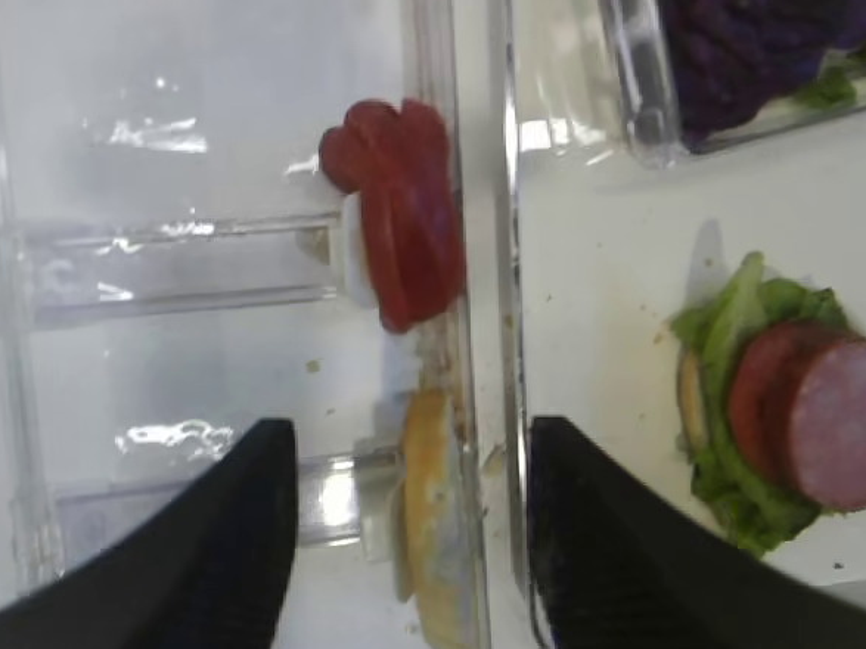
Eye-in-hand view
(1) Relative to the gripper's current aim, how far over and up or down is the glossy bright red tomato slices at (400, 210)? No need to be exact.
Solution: Left: 2 mm / up: 12 mm
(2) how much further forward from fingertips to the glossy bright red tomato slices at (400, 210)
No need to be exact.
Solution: 130 mm
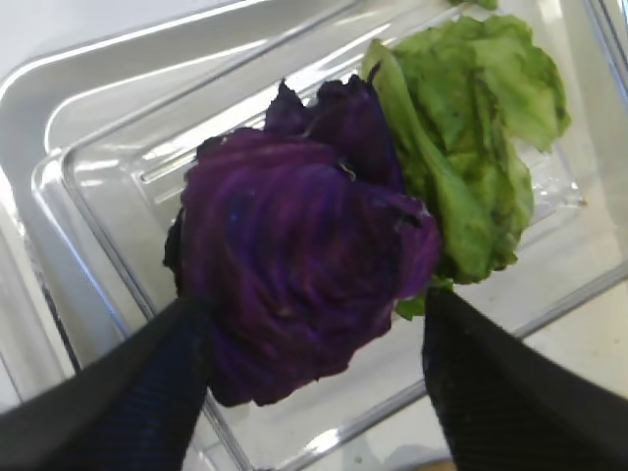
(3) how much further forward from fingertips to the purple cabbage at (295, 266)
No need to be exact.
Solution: 49 mm
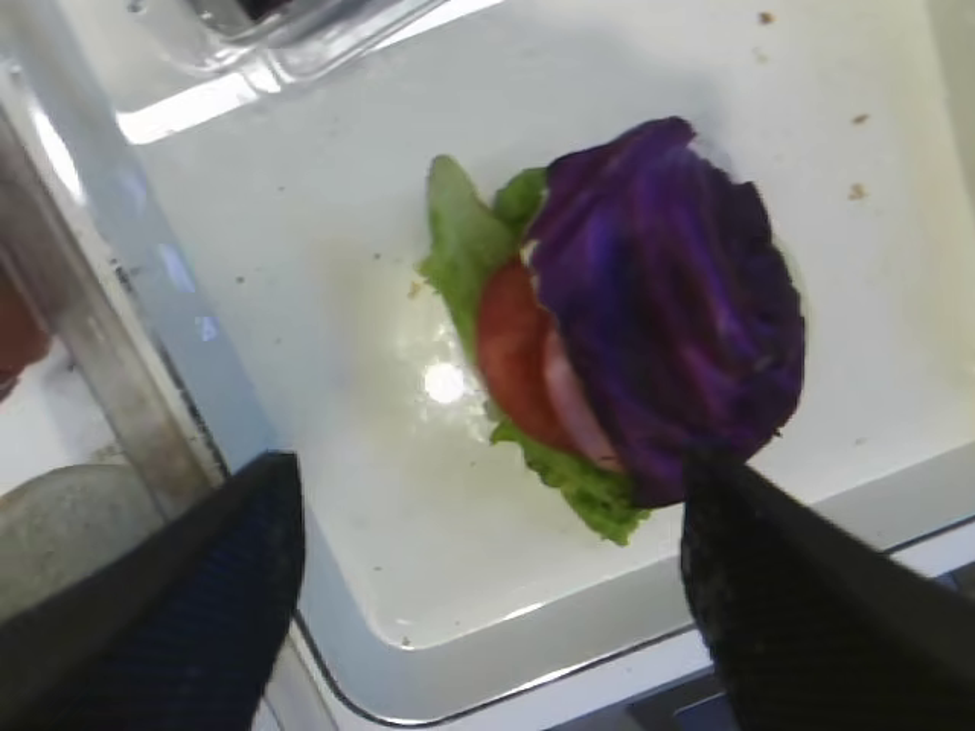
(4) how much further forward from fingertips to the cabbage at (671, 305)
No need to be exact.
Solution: 67 mm
